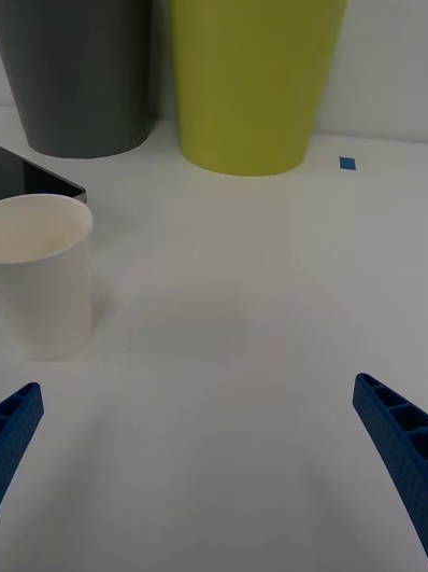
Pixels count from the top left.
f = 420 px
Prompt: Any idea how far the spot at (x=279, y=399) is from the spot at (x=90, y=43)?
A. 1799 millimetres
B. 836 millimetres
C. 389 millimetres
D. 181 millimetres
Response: C.

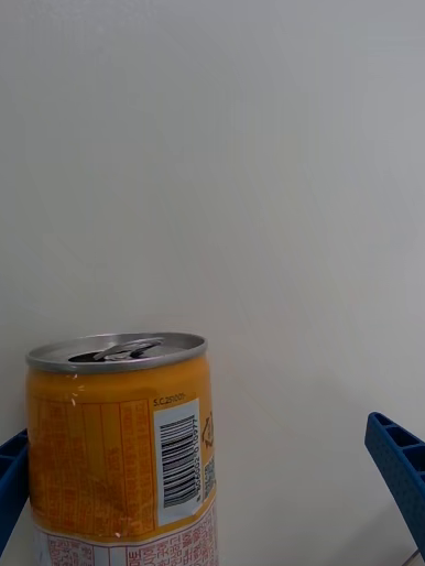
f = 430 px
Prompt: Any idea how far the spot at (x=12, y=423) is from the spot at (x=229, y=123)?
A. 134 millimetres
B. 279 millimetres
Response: A.

